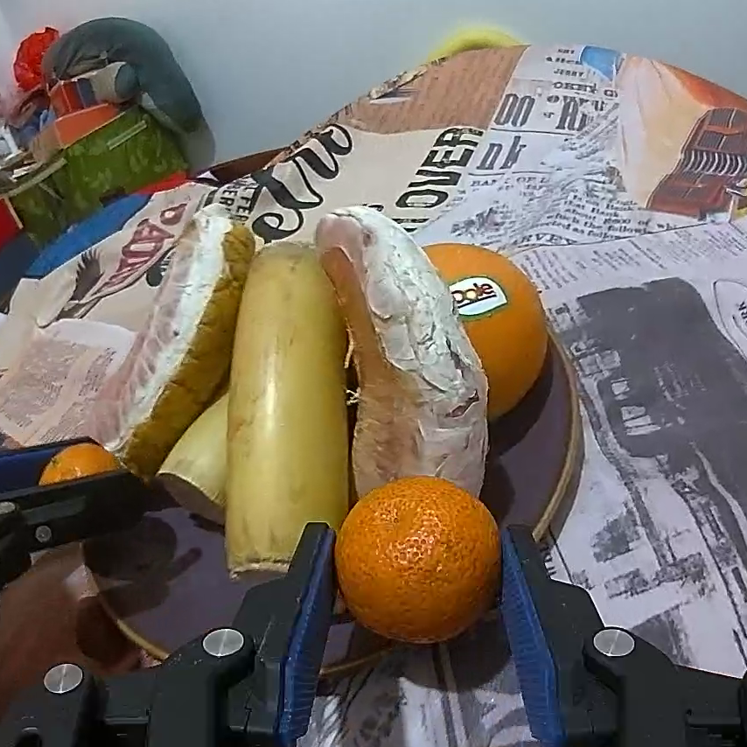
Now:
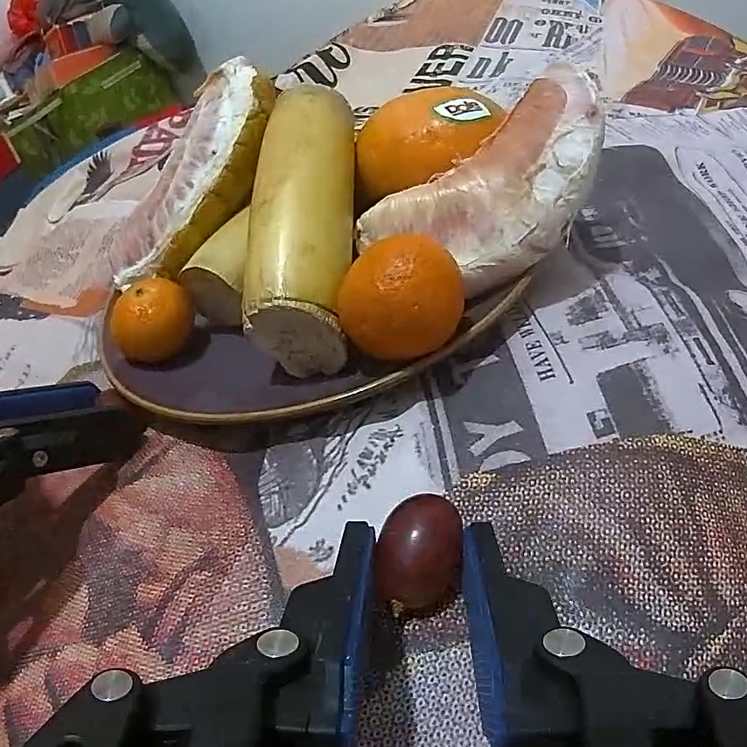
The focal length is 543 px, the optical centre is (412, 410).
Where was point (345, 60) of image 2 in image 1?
[347, 145]
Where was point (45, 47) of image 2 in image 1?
[50, 104]
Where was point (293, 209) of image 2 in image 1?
[277, 433]
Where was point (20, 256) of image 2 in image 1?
[10, 362]
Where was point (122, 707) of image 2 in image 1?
on the gripper
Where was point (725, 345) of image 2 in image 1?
out of view
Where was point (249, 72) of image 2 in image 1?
[223, 225]
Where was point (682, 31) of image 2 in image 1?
[702, 104]
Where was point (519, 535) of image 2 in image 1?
out of view
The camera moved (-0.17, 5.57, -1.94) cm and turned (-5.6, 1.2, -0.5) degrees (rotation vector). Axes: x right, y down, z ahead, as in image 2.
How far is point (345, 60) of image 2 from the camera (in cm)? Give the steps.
Same point in image 1: (347, 145)
Lens distortion: too large to triangulate
Depth ≈ 46.4 cm
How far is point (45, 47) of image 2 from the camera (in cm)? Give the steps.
Same point in image 1: (50, 104)
Lens distortion: too large to triangulate
Depth ≈ 111.1 cm
